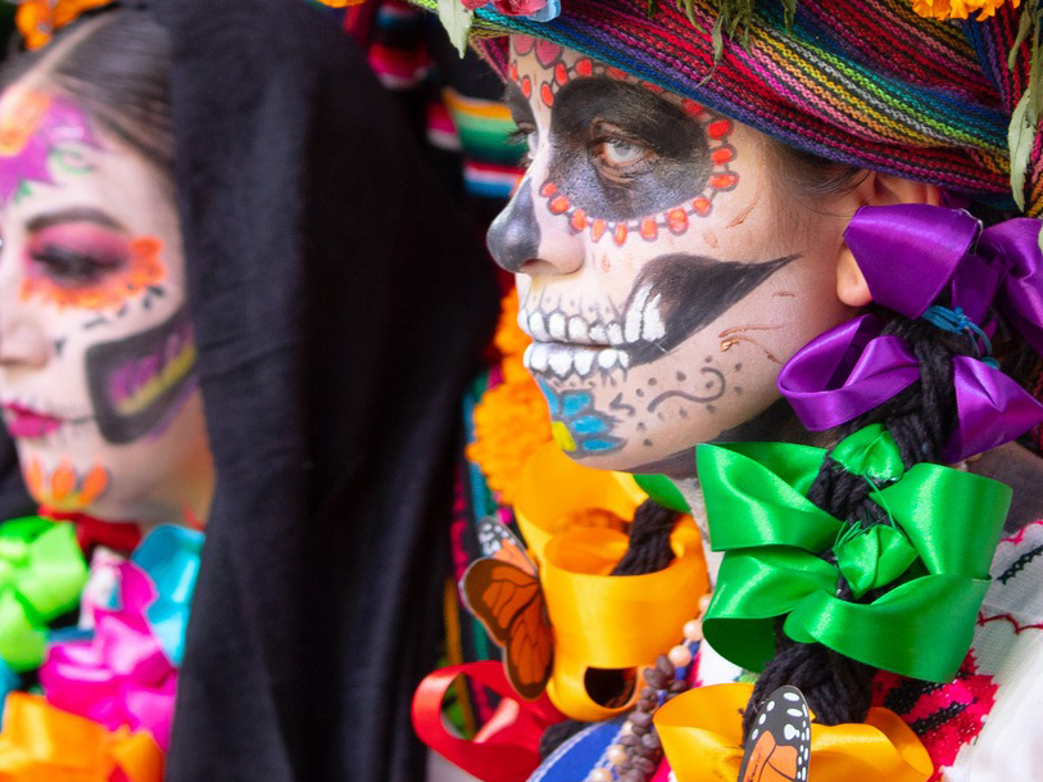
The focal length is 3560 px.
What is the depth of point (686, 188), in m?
1.451
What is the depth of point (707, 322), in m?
1.452
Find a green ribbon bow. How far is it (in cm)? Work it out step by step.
Pixel: (848, 563)
Edges: (707, 537), (991, 573)
Apparent size = sqrt((991 - 707)**2 + (573 - 537)**2) = 286 px
Actual size ~ 11.3 cm
Distance from the camera = focal length * actual size / apparent size = 3560 * 11.3 / 286 = 140.7 cm
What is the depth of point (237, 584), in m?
1.915
